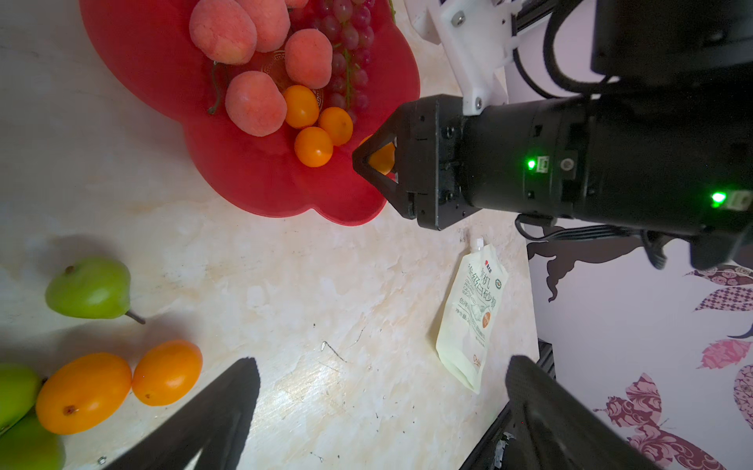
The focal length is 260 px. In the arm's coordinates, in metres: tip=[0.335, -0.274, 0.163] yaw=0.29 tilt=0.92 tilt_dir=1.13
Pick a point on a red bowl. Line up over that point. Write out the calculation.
Red bowl: pixel (252, 169)
Spot straight below the gripper: (248, 319)
Gap right in the image ≈ -0.014 m
Gap up in the image ≈ 0.104 m
Image right, in the arm's axes = (cos(yaw), sin(yaw)) = (cos(0.29), sin(0.29)) = (0.958, 0.286)
Image up, in the arm's axes = (-sin(yaw), cos(yaw)) = (-0.286, 0.958)
Move = gap right * image right + gap up * image up = -0.014 * (0.958, 0.286) + 0.104 * (-0.286, 0.958) = (-0.043, 0.096) m
Target = tip + move = (0.335, -0.274) + (-0.043, 0.096) = (0.292, -0.178) m
Length of the move = sqrt((-0.043)^2 + 0.096^2) = 0.105 m
Lined up before moving (within 0.02 m)? 0.105 >= 0.02, so no
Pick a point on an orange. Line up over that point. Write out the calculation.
Orange: pixel (168, 369)
Spot straight below the gripper: (248, 319)
Gap right in the image ≈ -0.049 m
Gap up in the image ≈ -0.017 m
Image right, in the arm's axes = (cos(yaw), sin(yaw)) = (cos(0.29), sin(0.29)) = (0.958, 0.286)
Image up, in the arm's axes = (-sin(yaw), cos(yaw)) = (-0.286, 0.958)
Move = gap right * image right + gap up * image up = -0.049 * (0.958, 0.286) + (-0.017) * (-0.286, 0.958) = (-0.042, -0.030) m
Target = tip + move = (0.335, -0.274) + (-0.042, -0.030) = (0.293, -0.304) m
Length of the move = sqrt((-0.042)^2 + (-0.030)^2) = 0.052 m
Lined up before moving (within 0.02 m)? 0.052 >= 0.02, so no
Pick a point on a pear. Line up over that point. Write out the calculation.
Pear: pixel (90, 292)
Spot straight below the gripper: (248, 319)
Gap right in the image ≈ -0.084 m
Gap up in the image ≈ 0.025 m
Image right, in the arm's axes = (cos(yaw), sin(yaw)) = (cos(0.29), sin(0.29)) = (0.958, 0.286)
Image up, in the arm's axes = (-sin(yaw), cos(yaw)) = (-0.286, 0.958)
Move = gap right * image right + gap up * image up = -0.084 * (0.958, 0.286) + 0.025 * (-0.286, 0.958) = (-0.088, 0.000) m
Target = tip + move = (0.335, -0.274) + (-0.088, 0.000) = (0.247, -0.274) m
Length of the move = sqrt((-0.088)^2 + 0.000^2) = 0.088 m
Lined up before moving (within 0.02 m)? 0.088 >= 0.02, so no
